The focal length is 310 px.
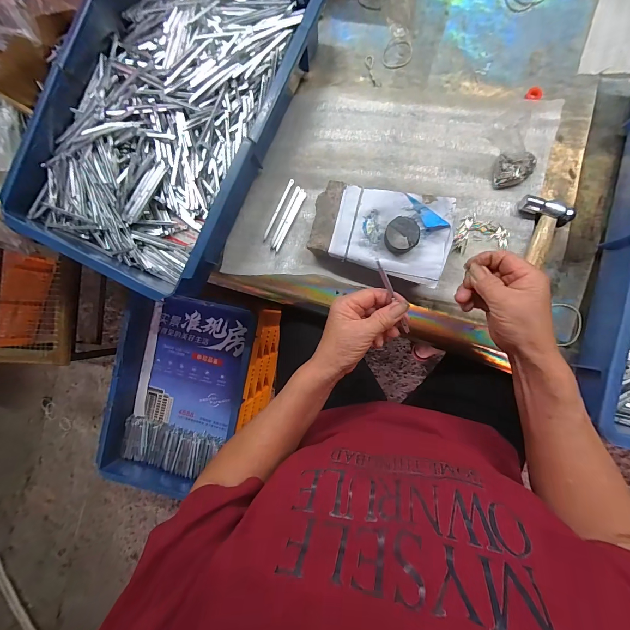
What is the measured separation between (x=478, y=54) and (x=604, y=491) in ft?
1.674

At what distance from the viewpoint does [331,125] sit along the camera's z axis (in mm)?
406

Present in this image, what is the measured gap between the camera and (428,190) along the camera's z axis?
40.5 centimetres

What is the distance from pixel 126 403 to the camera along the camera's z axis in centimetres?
68.5

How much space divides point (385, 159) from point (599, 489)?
40.8cm

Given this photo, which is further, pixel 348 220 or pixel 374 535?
pixel 348 220

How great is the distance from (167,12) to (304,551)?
2.024ft

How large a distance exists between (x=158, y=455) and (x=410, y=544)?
0.648 metres

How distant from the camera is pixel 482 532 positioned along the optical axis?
0.214m

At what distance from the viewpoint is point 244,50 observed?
1.273 feet

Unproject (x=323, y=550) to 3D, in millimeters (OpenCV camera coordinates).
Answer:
(6, 157, 207)

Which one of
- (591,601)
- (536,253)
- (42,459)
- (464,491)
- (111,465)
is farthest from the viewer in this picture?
(42,459)

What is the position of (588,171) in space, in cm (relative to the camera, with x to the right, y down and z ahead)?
(33.8, -17.8, 38.3)

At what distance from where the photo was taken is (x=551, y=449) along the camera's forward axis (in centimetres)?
28.8

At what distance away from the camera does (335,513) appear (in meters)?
0.232

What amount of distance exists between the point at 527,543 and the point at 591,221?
37.8 cm

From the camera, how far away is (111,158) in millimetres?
408

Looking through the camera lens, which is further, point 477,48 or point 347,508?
point 477,48

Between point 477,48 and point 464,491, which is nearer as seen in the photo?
point 464,491

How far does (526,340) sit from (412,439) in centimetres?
14.3

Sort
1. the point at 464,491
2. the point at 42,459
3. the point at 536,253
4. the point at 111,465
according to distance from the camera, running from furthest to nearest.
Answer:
1. the point at 42,459
2. the point at 111,465
3. the point at 536,253
4. the point at 464,491

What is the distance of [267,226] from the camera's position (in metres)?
0.429

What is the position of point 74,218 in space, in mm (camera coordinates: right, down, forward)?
(-319, -128, 410)
